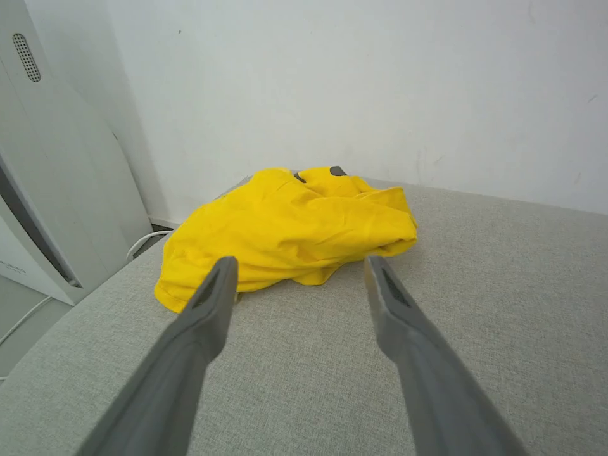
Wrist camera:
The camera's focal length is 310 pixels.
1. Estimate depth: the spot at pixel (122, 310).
The spot at pixel (122, 310) is at a depth of 30.2 cm.
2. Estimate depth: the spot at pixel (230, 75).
The spot at pixel (230, 75) is at a depth of 67.9 cm.
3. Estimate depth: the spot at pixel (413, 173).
The spot at pixel (413, 173) is at a depth of 63.4 cm.
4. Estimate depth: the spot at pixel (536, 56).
The spot at pixel (536, 56) is at a depth of 45.3 cm.
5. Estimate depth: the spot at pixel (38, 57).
The spot at pixel (38, 57) is at a depth of 59.6 cm.
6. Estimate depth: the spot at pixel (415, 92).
The spot at pixel (415, 92) is at a depth of 55.1 cm.
